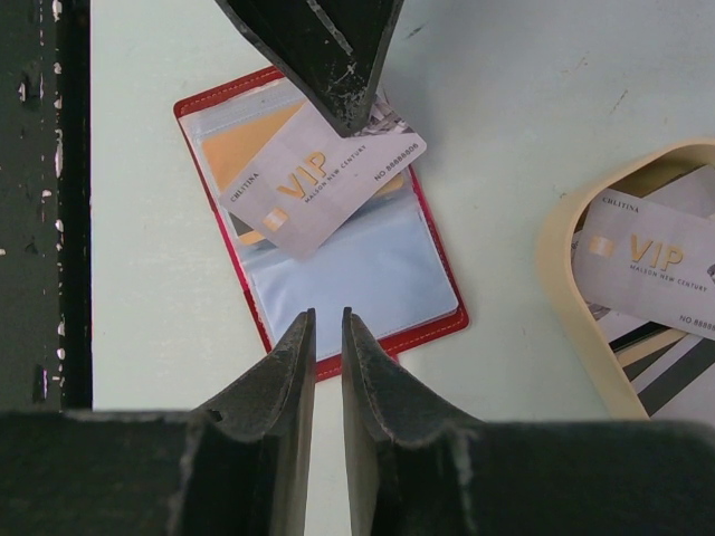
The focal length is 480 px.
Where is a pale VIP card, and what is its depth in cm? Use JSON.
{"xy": [665, 265], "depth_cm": 22.5}
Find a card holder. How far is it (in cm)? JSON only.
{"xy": [375, 270], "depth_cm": 24.7}
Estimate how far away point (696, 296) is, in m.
0.225
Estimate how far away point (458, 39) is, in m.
0.248
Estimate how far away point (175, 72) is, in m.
0.248
